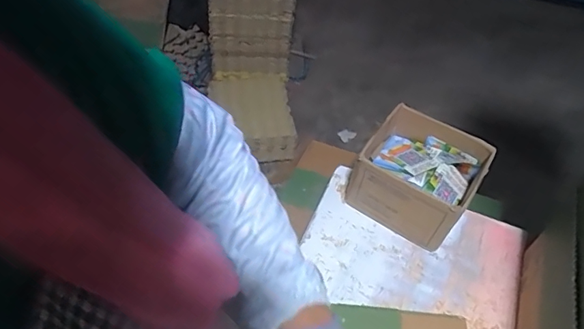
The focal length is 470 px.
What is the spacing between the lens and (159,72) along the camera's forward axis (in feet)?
1.13

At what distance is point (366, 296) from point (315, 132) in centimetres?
118.3

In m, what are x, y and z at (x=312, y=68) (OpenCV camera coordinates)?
(0.088, -0.417, 2.035)

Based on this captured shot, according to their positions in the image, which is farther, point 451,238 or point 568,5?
point 568,5

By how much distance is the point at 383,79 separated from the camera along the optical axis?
6.914ft

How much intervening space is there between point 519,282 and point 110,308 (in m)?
0.64

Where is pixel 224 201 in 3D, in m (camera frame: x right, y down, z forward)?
(-0.058, 0.031, 0.399)

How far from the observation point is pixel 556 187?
1826 millimetres

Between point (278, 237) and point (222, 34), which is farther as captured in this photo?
point (222, 34)

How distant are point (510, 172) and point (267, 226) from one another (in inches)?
70.74

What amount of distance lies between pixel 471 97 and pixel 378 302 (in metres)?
1.59

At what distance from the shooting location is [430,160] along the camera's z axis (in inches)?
28.77

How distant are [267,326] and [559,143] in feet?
5.86

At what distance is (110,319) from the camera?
25.3cm

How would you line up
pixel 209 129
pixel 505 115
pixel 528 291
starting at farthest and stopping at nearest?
pixel 505 115 → pixel 528 291 → pixel 209 129

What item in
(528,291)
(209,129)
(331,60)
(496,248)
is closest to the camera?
(209,129)

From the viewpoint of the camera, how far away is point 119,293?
24.5 centimetres

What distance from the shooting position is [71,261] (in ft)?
0.73

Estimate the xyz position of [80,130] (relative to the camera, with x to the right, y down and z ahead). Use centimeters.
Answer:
(-10.9, -1.7, 24.2)

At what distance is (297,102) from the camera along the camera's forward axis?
190.6 cm

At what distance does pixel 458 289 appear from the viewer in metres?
0.69

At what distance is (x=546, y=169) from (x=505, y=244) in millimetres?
1302

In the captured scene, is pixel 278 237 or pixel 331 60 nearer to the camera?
pixel 278 237
